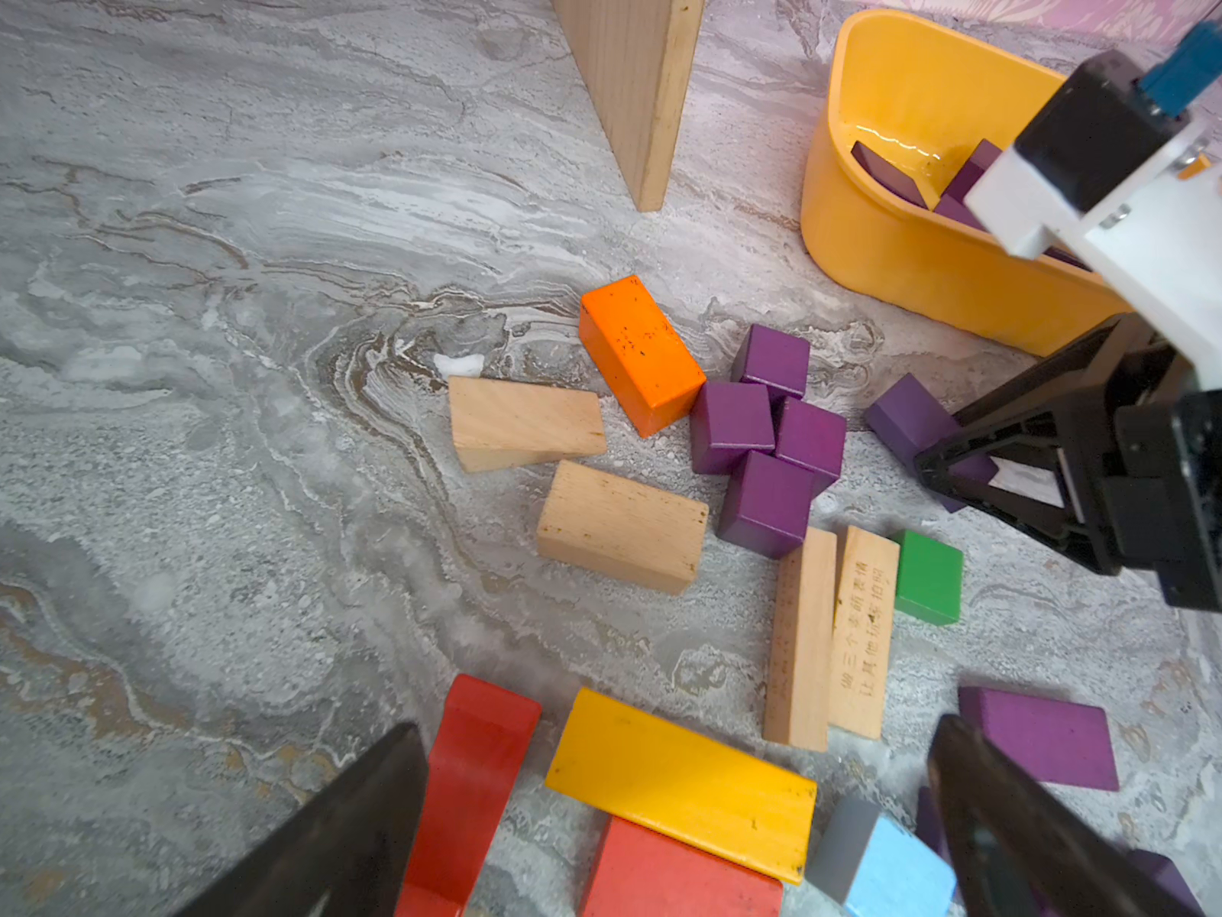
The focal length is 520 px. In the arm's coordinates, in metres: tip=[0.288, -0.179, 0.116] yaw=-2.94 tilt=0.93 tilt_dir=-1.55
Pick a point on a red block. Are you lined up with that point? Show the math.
Red block: at (472, 786)
Going straight down, the gripper lands at: (619, 728)
Error right in the image ≈ -0.045 m
Error up in the image ≈ -0.015 m
Image right, in the arm's axes = (cos(yaw), sin(yaw)) = (cos(-2.94), sin(-2.94)) = (-0.980, -0.200)
Image up, in the arm's axes = (-sin(yaw), cos(yaw)) = (0.200, -0.980)
Move = error right × image right + error up × image up = -0.045 × (-0.980, -0.200) + (-0.015) × (0.200, -0.980) = (0.041, 0.024) m
Target = tip + move = (0.288, -0.179) + (0.041, 0.024) = (0.329, -0.155) m
Distance to move = √(0.041² + 0.024²) = 0.048 m
Lined up (within 0.02 m)? 0.048 ≥ 0.02, so no
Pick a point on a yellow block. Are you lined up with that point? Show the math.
Yellow block: at (683, 782)
Going straight down, the gripper lands at: (619, 728)
Error right in the image ≈ 0.022 m
Error up in the image ≈ -0.015 m
Image right, in the arm's axes = (cos(yaw), sin(yaw)) = (cos(-2.94), sin(-2.94)) = (-0.980, -0.200)
Image up, in the arm's axes = (-sin(yaw), cos(yaw)) = (0.200, -0.980)
Move = error right × image right + error up × image up = 0.022 × (-0.980, -0.200) + (-0.015) × (0.200, -0.980) = (-0.025, 0.010) m
Target = tip + move = (0.288, -0.179) + (-0.025, 0.010) = (0.263, -0.169) m
Distance to move = √((-0.025)² + 0.010²) = 0.027 m
Lined up (within 0.02 m)? 0.027 ≥ 0.02, so no
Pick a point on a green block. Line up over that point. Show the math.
Green block: at (929, 575)
Going straight down, the gripper lands at: (619, 728)
Error right in the image ≈ 0.133 m
Error up in the image ≈ 0.056 m
Image right, in the arm's axes = (cos(yaw), sin(yaw)) = (cos(-2.94), sin(-2.94)) = (-0.980, -0.200)
Image up, in the arm's axes = (-sin(yaw), cos(yaw)) = (0.200, -0.980)
Move = error right × image right + error up × image up = 0.133 × (-0.980, -0.200) + 0.056 × (0.200, -0.980) = (-0.119, -0.081) m
Target = tip + move = (0.288, -0.179) + (-0.119, -0.081) = (0.169, -0.260) m
Distance to move = √((-0.119)² + (-0.081)²) = 0.144 m
Already lined up (within 0.02 m)? 0.144 ≥ 0.02, so no
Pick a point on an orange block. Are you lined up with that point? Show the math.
Orange block: at (638, 354)
Going straight down, the gripper lands at: (619, 728)
Error right in the image ≈ 0.000 m
Error up in the image ≈ 0.135 m
Image right, in the arm's axes = (cos(yaw), sin(yaw)) = (cos(-2.94), sin(-2.94)) = (-0.980, -0.200)
Image up, in the arm's axes = (-sin(yaw), cos(yaw)) = (0.200, -0.980)
Move = error right × image right + error up × image up = 0.000 × (-0.980, -0.200) + 0.135 × (0.200, -0.980) = (0.027, -0.132) m
Target = tip + move = (0.288, -0.179) + (0.027, -0.132) = (0.315, -0.311) m
Distance to move = √(0.027² + (-0.132)²) = 0.135 m
Lined up (within 0.02 m)? 0.135 ≥ 0.02, so no
